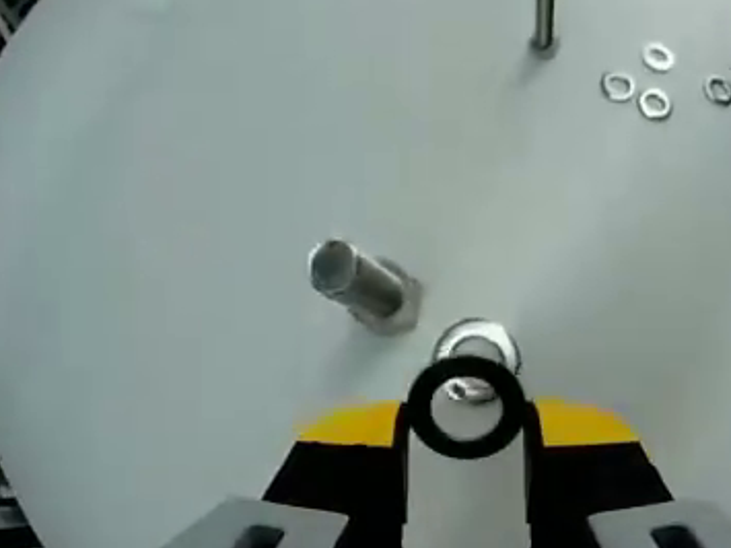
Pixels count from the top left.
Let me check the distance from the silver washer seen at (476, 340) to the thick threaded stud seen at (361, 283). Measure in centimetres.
6.6 centimeters

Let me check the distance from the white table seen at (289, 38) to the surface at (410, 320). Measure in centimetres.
20.4 centimeters

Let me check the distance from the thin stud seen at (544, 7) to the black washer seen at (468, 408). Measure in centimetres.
19.0 centimeters

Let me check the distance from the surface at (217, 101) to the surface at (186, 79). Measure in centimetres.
5.0 centimeters

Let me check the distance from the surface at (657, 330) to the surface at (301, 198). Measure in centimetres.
18.5 centimeters

